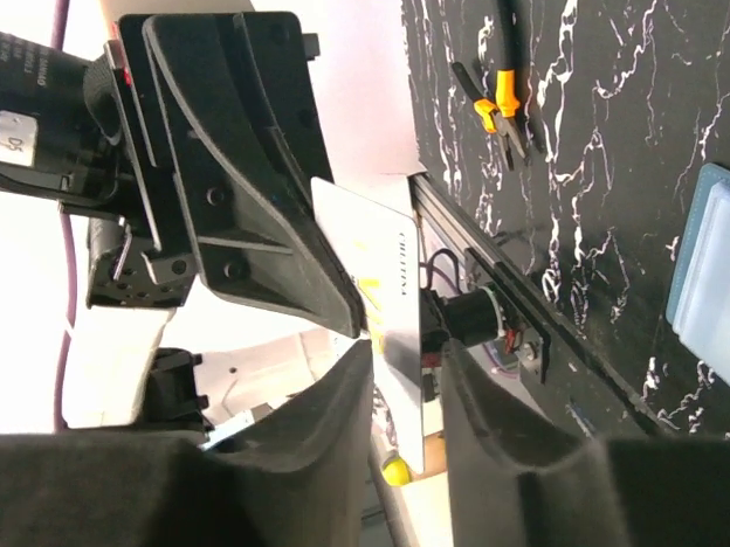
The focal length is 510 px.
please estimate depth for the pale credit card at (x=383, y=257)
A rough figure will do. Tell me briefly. Looks like 13 cm.
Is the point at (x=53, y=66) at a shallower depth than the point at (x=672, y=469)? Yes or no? no
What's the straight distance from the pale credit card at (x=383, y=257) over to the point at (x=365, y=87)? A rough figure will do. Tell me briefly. Estimated: 64 cm.
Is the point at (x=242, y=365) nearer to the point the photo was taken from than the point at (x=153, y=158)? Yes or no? no
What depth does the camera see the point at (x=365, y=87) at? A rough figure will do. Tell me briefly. 72 cm, roughly.
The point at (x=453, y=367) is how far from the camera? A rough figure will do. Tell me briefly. The camera is 11 cm from the point at (x=453, y=367).
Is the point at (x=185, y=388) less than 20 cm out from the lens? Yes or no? no
